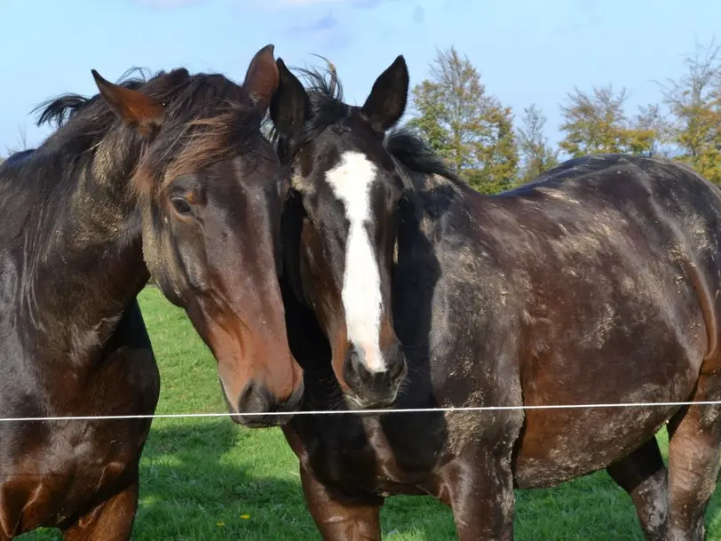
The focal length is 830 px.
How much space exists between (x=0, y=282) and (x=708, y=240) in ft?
11.5

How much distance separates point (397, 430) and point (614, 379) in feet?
3.96

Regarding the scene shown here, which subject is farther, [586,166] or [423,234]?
[586,166]

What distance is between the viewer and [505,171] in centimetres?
2597

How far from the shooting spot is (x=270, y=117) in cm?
320

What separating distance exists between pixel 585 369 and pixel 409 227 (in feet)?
3.45

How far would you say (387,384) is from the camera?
2.69 meters

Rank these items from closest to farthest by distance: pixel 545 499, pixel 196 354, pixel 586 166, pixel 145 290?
pixel 586 166 → pixel 545 499 → pixel 196 354 → pixel 145 290

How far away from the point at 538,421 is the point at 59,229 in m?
2.13

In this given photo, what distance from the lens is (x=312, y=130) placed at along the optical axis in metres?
3.08

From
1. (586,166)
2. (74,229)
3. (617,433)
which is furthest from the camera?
(586,166)

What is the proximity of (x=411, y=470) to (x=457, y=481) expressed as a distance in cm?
18

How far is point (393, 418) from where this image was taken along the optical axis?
10.5 ft

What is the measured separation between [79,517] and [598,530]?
3287mm

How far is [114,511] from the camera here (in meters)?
3.46

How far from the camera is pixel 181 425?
28.2 ft

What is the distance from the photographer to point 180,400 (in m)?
9.77

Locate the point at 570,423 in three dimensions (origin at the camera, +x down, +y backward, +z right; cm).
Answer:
(68, -370, 94)

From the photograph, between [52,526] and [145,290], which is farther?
[145,290]

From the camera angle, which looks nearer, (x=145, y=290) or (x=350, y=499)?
(x=350, y=499)

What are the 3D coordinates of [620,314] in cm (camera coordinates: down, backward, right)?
(21, -387, 121)

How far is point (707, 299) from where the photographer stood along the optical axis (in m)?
4.31

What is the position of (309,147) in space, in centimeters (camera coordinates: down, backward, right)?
(-46, -306, -19)
